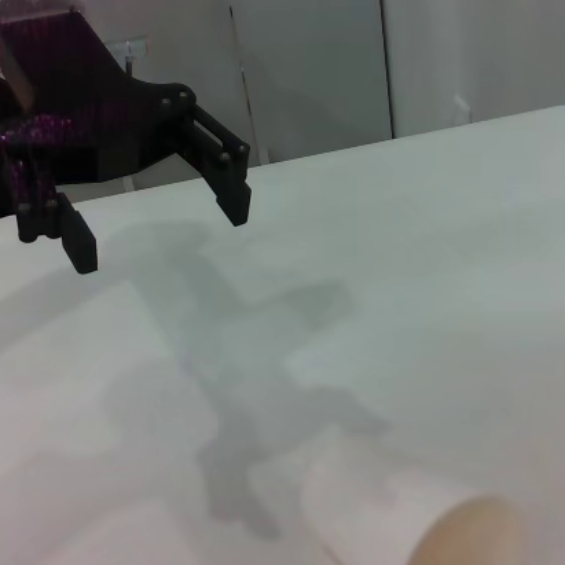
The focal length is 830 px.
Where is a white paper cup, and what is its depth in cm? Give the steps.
Pixel: (380, 512)
Endpoints: (303, 505), (510, 505)
Size in the image = 510 - 303 = 207 px
Actual size ~ 10.6 cm
Distance = focal length * actual size / size in the image = 830 * 10.6 / 207 = 42.5 cm
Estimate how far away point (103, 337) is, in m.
0.58
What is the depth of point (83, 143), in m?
0.39
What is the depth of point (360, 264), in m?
0.63
